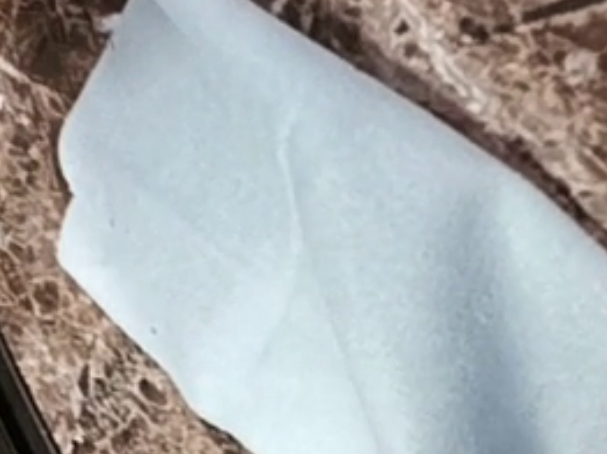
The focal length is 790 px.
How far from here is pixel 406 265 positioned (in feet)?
0.335

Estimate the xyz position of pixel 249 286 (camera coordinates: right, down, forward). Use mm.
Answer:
(-9, 10, 135)

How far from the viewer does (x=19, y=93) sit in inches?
7.23

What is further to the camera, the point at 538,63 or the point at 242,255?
the point at 242,255

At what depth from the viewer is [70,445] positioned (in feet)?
0.564

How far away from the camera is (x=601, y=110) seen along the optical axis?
0.098 metres

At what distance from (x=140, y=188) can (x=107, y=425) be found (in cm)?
5.1

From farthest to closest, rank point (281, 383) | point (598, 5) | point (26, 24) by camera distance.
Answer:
1. point (26, 24)
2. point (281, 383)
3. point (598, 5)

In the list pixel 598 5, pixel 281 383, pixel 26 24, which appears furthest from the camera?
pixel 26 24

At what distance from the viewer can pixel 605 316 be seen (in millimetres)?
94

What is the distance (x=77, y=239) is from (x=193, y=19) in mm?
58

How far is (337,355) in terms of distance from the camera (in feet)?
0.402

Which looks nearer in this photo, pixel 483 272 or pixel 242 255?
pixel 483 272

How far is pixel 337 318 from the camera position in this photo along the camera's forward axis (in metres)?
0.107

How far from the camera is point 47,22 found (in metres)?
0.177

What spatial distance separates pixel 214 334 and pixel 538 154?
6.7 cm

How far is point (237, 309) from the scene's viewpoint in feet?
0.448

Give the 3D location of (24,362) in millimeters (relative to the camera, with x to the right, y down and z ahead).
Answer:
(-68, 32, 183)

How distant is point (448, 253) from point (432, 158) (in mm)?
13

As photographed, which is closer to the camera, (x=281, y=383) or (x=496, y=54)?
(x=496, y=54)

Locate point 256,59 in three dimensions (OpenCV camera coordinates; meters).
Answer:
(-0.008, -0.025, 0.119)
